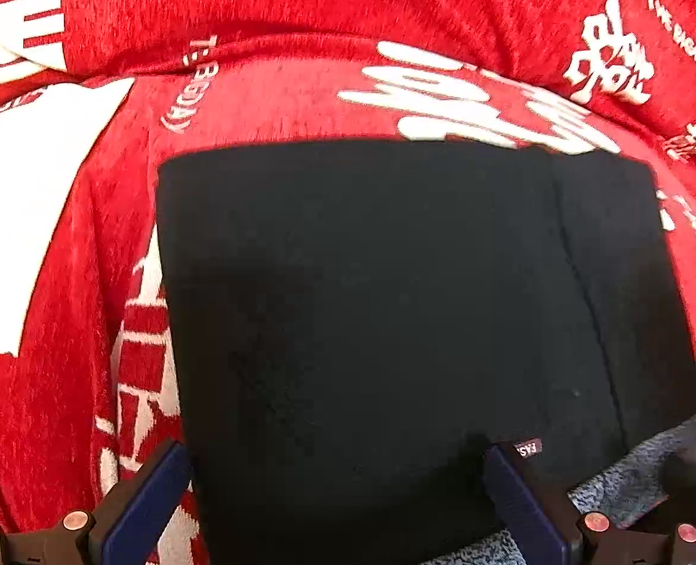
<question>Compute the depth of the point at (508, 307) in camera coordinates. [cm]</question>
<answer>12.9cm</answer>
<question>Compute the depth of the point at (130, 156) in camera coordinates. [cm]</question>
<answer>25.7cm</answer>
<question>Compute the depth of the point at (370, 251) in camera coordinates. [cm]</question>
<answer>13.1cm</answer>
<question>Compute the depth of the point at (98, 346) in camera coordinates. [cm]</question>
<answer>16.9cm</answer>
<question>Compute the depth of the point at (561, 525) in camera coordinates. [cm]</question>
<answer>6.0cm</answer>
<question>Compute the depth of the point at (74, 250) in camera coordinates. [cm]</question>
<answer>19.1cm</answer>
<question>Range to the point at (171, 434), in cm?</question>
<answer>14.8cm</answer>
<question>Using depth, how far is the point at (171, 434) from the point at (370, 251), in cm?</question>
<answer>12.3cm</answer>
